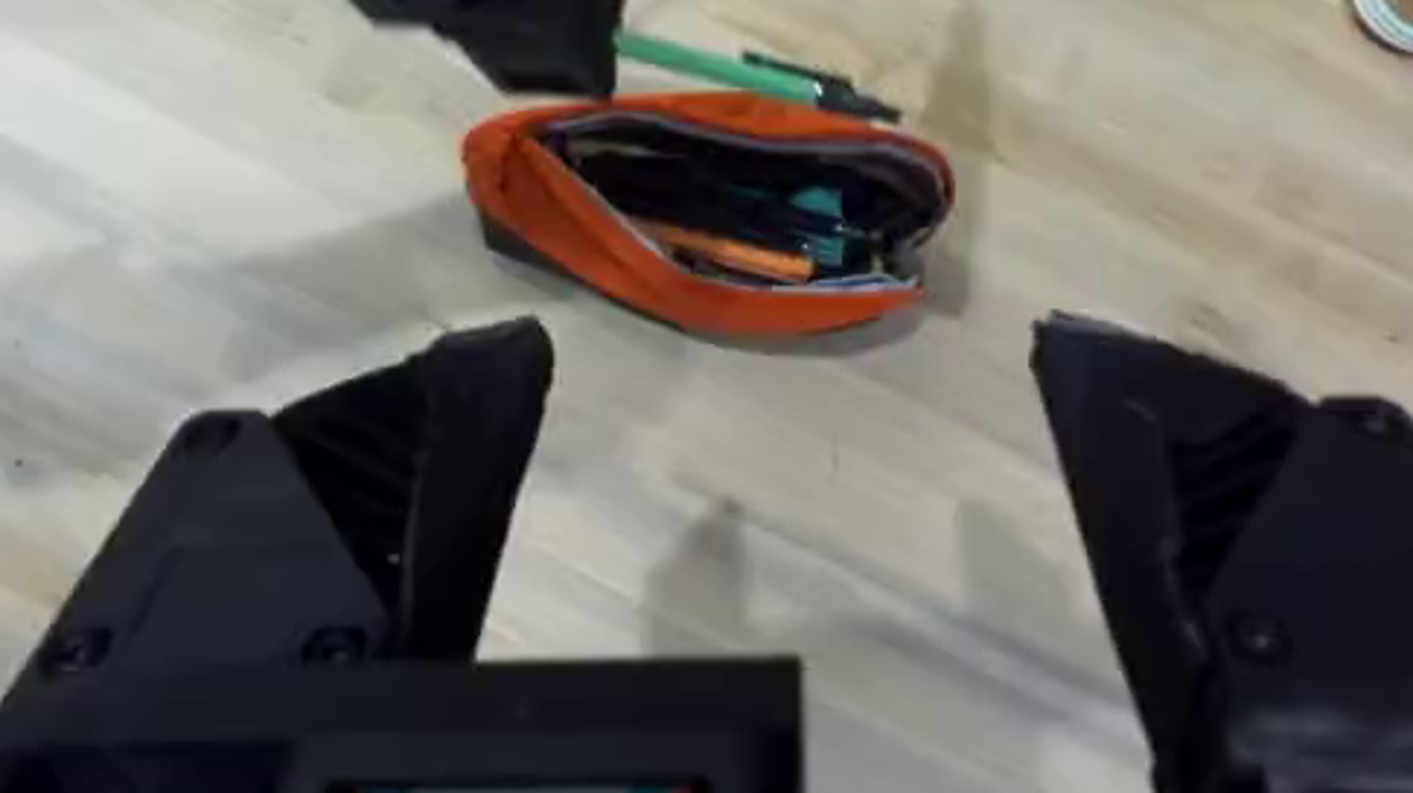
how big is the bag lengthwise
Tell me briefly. Estimated 22.0 centimetres.
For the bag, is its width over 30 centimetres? no
